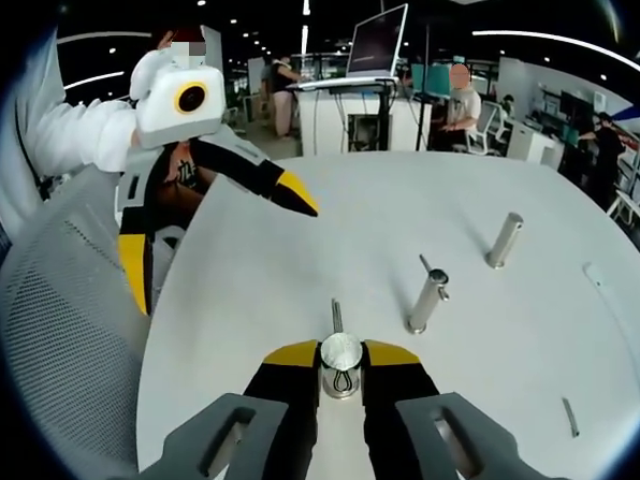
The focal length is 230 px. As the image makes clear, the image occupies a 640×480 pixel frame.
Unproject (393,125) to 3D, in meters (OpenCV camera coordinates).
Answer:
(0.665, -1.058, 1.825)

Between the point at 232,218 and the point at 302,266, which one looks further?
the point at 232,218

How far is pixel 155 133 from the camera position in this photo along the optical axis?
0.126 meters

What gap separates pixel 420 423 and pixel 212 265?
24.1cm

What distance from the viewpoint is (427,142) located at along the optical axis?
74.61 inches

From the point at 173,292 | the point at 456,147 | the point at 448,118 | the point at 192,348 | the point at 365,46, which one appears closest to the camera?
the point at 192,348

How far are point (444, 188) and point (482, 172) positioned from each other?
0.616ft

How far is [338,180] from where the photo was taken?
1.217ft

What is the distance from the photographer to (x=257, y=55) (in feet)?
11.686

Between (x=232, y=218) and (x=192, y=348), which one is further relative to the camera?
(x=232, y=218)

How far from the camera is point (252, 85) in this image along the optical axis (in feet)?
13.149

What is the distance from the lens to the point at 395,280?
20.3 centimetres

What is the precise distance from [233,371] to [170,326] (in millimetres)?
83

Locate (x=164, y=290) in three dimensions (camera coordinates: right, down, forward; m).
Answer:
(-0.172, 0.055, 0.205)

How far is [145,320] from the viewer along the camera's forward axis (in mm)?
186

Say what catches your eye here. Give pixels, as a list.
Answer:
- cotter pin (334, 314)

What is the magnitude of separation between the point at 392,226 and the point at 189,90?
25.5 centimetres

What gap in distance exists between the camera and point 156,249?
0.764 feet
